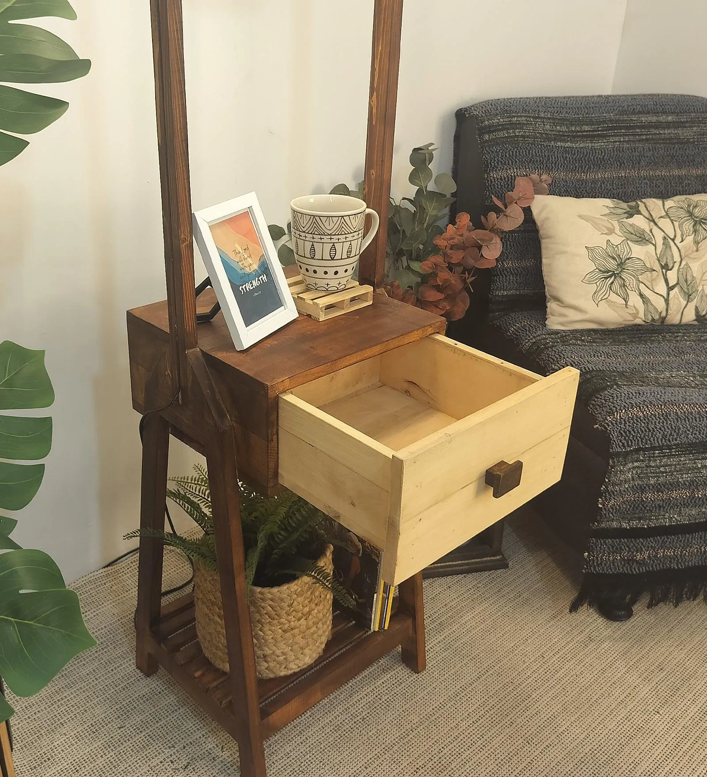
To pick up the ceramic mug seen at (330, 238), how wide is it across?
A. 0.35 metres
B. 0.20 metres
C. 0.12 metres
C. 0.12 metres

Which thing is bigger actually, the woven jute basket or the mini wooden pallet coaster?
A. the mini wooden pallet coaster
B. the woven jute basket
B. the woven jute basket

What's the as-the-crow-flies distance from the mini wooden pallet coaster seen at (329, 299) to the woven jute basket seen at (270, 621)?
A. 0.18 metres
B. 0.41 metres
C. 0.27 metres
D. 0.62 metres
B. 0.41 metres

